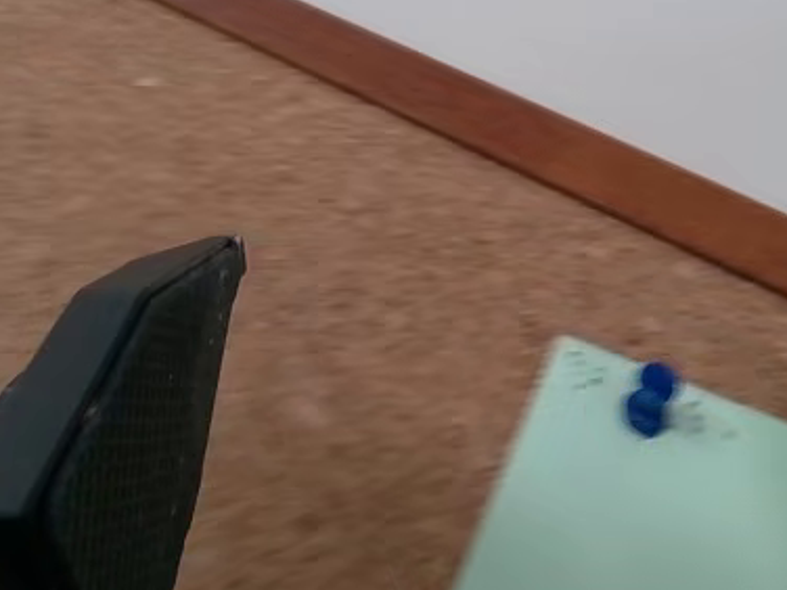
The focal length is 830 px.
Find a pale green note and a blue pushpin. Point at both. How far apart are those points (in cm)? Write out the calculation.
Pale green note: at (675, 561), depth: about 11.7 cm
Blue pushpin: at (649, 400), depth: about 12.7 cm
Gap across the image: about 2.0 cm
Depth gap = 12.7 - 11.7 = 1.0 cm
Total distance = sqrt(gap across the image^2 + depth gap^2) = sqrt(2.0^2 + 1.0^2) = 2.2 cm
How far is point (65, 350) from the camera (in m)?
0.069
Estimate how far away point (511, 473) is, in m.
0.124
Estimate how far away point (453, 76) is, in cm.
17.9
